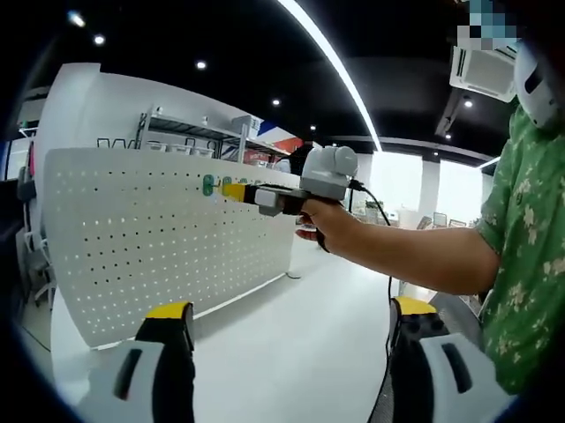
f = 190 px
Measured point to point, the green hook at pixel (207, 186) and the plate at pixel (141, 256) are twenty centimetres apart.
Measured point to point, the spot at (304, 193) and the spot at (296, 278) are forty-nine centimetres apart.
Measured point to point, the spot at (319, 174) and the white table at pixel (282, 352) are thirty-five centimetres apart.
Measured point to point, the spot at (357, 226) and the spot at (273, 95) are three hundred eighty-seven centimetres apart.
